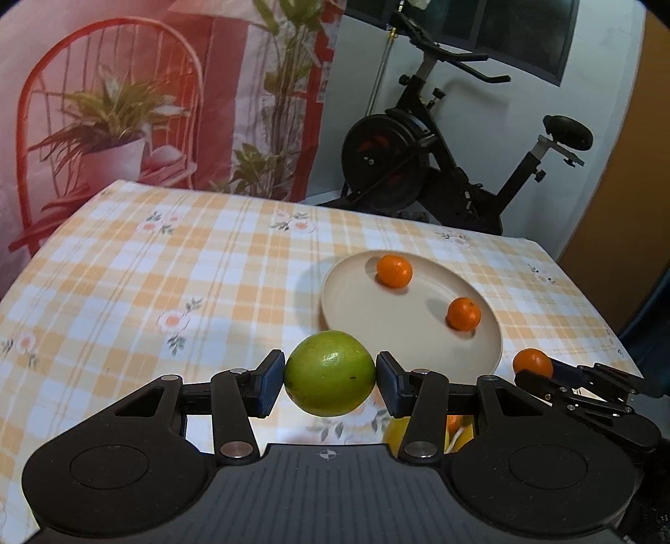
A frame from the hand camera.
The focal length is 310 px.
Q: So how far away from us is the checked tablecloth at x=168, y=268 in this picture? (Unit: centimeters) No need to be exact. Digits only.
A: 31
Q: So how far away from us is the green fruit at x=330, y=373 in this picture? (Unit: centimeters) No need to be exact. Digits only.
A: 14
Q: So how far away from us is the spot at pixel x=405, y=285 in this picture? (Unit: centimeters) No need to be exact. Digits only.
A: 35
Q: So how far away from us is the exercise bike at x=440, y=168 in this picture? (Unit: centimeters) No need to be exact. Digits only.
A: 119
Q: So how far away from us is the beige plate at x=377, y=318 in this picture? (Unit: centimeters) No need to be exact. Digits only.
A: 31
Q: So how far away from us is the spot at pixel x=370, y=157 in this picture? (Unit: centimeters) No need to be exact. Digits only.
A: 137
